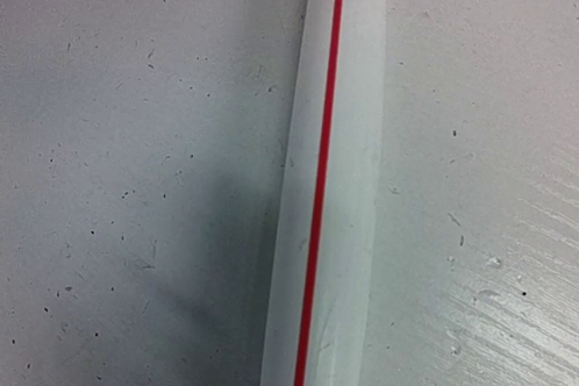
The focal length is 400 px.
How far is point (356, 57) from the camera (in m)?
0.117
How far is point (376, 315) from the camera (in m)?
0.111
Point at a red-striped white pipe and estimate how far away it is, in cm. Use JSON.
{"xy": [317, 311], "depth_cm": 10.4}
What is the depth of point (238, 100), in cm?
13.1
